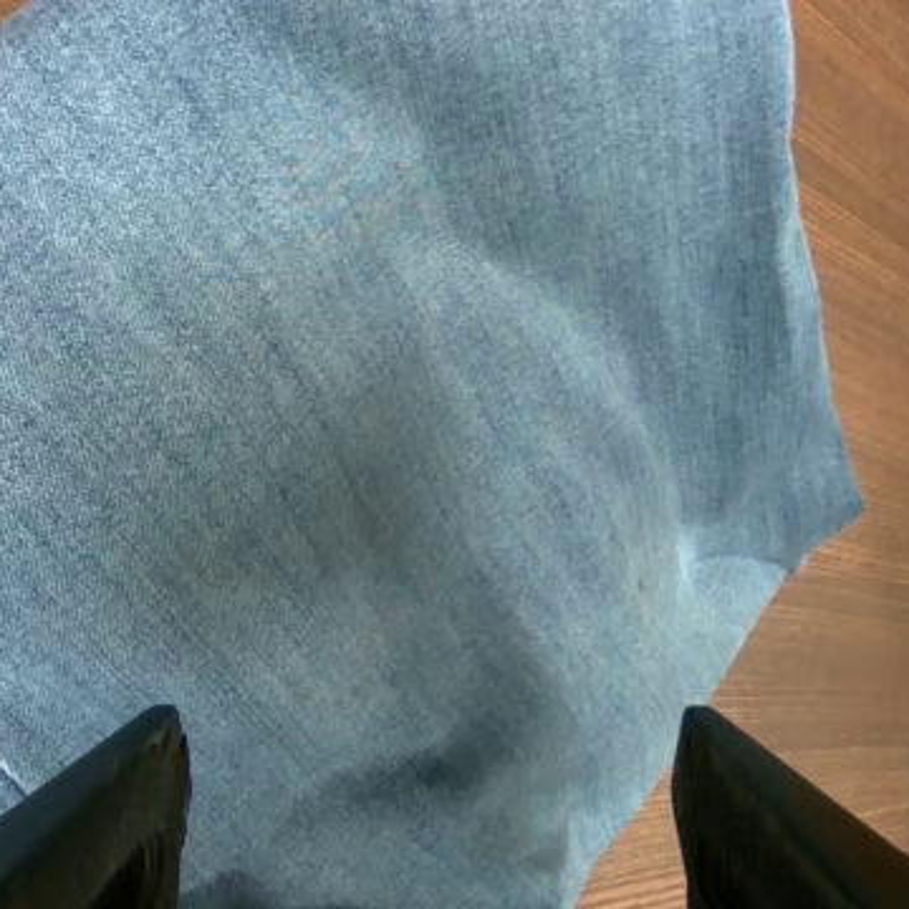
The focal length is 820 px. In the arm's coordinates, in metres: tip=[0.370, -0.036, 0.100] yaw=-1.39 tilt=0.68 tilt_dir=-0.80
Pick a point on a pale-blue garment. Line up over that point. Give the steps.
Pale-blue garment: at (231, 390)
Where the gripper would land: (162, 563)
Error right in the picture ≈ 0.016 m
Error up in the picture ≈ 0.040 m
Picture right, in the arm's axes = (cos(yaw), sin(yaw)) = (cos(-1.39), sin(-1.39)) = (0.180, -0.984)
Picture up, in the arm's axes = (-sin(yaw), cos(yaw)) = (0.984, 0.180)
Move = error right · picture right + error up · picture up = 0.016 · (0.180, -0.984) + 0.040 · (0.984, 0.180) = (0.042, -0.009) m
Target = tip + move = (0.370, -0.036) + (0.042, -0.009) = (0.412, -0.045) m
Distance to move = √(0.042² + (-0.009)²) = 0.043 m
Lined up before moving (within 0.02 m)? 0.043 ≥ 0.02, so no
